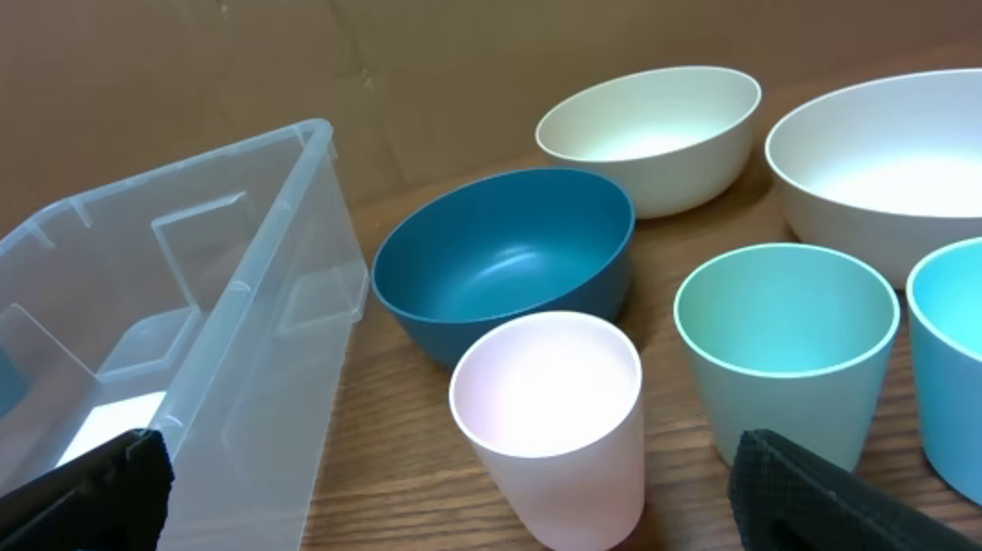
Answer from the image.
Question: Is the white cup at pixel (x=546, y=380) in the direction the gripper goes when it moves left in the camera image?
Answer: no

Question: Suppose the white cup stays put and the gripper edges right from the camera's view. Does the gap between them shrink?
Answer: yes

